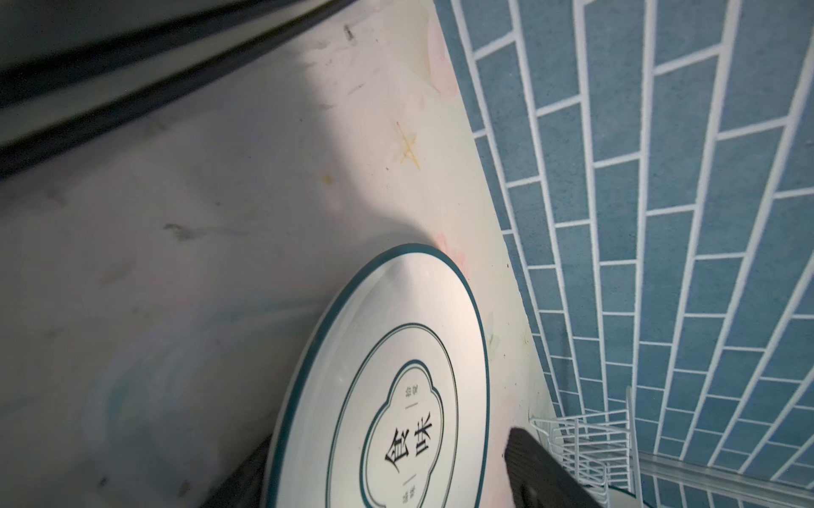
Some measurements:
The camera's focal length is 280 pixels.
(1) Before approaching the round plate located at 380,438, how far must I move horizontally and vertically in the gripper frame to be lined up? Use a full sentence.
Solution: Aligning the claw with the round plate located at 380,438 in the gripper frame takes 0.006 m left and 0.034 m down.
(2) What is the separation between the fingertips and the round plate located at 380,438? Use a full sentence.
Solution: The round plate located at 380,438 lies roughly 0.043 m from the fingertips.
